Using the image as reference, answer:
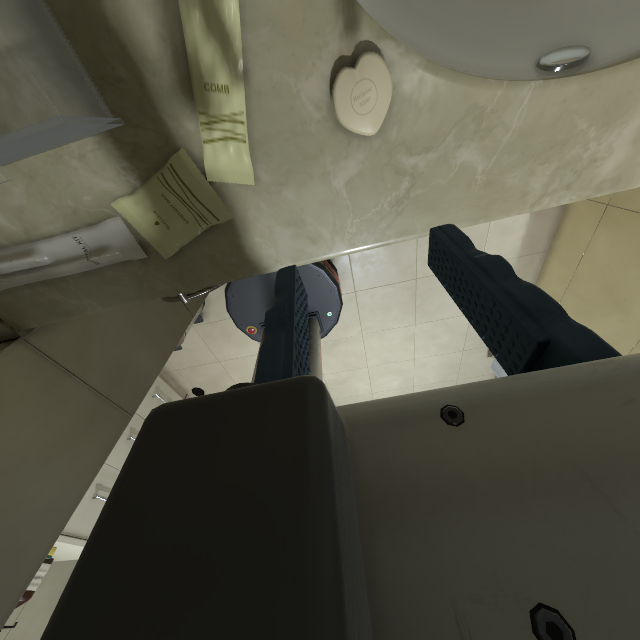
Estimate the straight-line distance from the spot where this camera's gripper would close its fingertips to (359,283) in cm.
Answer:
112.1

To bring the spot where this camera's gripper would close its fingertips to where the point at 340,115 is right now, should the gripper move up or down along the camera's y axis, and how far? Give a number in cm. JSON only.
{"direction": "up", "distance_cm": 14.2}

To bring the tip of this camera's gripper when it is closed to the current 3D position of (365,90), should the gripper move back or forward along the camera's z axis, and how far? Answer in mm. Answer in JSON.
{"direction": "forward", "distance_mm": 49}

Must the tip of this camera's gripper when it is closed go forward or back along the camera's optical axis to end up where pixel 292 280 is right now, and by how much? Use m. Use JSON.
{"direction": "back", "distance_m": 0.018}

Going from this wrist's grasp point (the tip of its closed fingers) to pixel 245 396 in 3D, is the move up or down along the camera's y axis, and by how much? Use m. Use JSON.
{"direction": "down", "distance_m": 0.035}

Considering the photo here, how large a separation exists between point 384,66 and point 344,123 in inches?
1.67

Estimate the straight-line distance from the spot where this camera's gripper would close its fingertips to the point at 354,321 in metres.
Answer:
1.264

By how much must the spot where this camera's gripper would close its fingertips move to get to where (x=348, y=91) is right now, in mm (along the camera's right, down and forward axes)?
(31, -153, 49)

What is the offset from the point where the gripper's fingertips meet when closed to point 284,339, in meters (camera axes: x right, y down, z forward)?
(-0.004, 0.030, -0.046)

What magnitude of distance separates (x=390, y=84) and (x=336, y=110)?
4.3cm

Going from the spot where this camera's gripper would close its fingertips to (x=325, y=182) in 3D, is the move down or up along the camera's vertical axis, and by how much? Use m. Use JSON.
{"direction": "up", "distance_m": 0.111}

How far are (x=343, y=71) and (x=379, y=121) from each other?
42mm

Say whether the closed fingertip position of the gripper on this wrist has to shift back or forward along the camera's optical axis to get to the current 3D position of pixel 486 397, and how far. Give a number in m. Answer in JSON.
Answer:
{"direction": "back", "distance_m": 0.087}

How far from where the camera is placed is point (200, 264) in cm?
28.1

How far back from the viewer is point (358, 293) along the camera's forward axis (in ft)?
4.138

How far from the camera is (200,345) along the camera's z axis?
146.5cm

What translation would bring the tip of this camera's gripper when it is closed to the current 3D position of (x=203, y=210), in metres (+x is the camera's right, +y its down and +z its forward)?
(-0.108, -0.087, 0.105)

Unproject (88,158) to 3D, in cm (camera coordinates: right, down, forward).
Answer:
(-20.8, -14.5, 21.4)

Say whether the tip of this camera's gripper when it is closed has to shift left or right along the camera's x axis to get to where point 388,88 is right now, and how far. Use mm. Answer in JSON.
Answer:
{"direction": "right", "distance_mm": 62}

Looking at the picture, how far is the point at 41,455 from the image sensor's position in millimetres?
336
